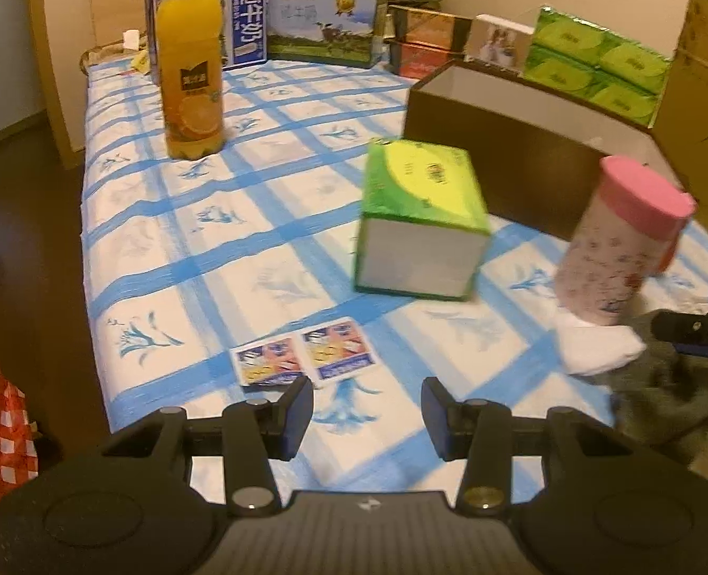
<question>Determine the distance from the surface at (527, 82) to the surface at (377, 455). Use a full sentence.</question>
<answer>The distance separating the surface at (527, 82) and the surface at (377, 455) is roughly 22.1 inches.</answer>
<question>Compute the depth of the surface at (336, 22) in camera coordinates. Use a full sentence.</question>
<answer>The distance between the lens and the surface at (336, 22) is 30.4 inches.</answer>
<question>Along the viewing direction, how far away is the green tissue pack at (422, 219)? Use a full sentence.</question>
<answer>Relative to the camera, the green tissue pack at (422, 219) sits at a depth of 10.8 inches.</answer>
<question>From where this photo was taken, how far away is the surface at (527, 82)? Use a full sentence.</question>
<answer>In this image, the depth of the surface at (527, 82) is roughly 19.9 inches.</answer>
<question>Estimate the distance from the camera to the surface at (553, 130). Use a full sentence.</question>
<answer>The estimated depth of the surface at (553, 130) from the camera is 21.0 inches.</answer>
<question>Given the surface at (377, 455) and the surface at (373, 365), return the one farther from the camera. Use a full sentence.</question>
<answer>For the surface at (377, 455) versus the surface at (373, 365), the deeper object is the surface at (373, 365).</answer>
<question>Give me the range from the camera to the surface at (303, 213). Use a full sentence.</question>
<answer>The camera sees the surface at (303, 213) at a depth of 15.7 inches.</answer>
